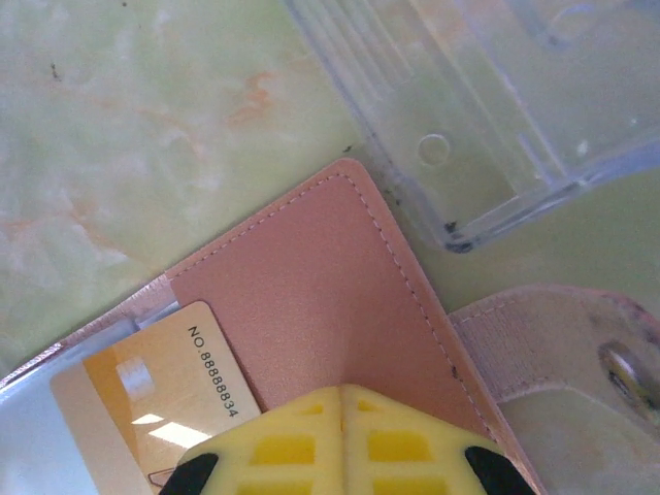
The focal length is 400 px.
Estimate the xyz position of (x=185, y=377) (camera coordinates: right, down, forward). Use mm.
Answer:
(-38, 34, 104)

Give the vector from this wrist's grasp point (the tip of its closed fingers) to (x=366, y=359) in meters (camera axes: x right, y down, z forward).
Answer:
(0.006, -0.011, 0.001)

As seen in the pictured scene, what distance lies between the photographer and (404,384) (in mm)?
92

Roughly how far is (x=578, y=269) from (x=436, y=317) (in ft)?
0.098

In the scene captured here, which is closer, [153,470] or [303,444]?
[303,444]

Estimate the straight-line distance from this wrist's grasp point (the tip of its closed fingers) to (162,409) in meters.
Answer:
0.049

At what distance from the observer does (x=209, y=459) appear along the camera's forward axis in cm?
6.2

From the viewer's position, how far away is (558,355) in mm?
83

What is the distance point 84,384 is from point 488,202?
117 mm

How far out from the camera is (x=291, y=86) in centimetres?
9.5

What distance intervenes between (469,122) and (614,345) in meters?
0.054

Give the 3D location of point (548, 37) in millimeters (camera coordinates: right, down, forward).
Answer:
(42, -41, 78)

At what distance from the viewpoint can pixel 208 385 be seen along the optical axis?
0.102 m

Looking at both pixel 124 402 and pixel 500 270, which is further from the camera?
pixel 124 402

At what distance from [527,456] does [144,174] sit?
0.385 ft

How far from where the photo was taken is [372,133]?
9.0 centimetres

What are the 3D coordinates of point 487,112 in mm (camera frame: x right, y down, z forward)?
(32, -28, 82)

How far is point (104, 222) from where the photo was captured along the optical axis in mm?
116

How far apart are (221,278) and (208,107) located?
0.143 feet

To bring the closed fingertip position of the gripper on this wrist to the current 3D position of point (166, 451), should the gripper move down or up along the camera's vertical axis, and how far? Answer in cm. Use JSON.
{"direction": "down", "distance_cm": 1.7}

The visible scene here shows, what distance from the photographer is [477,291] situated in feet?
0.285

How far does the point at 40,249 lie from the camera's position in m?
0.125

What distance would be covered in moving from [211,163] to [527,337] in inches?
3.36

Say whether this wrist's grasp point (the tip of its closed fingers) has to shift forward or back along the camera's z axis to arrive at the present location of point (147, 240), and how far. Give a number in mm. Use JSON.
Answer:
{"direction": "forward", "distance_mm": 19}
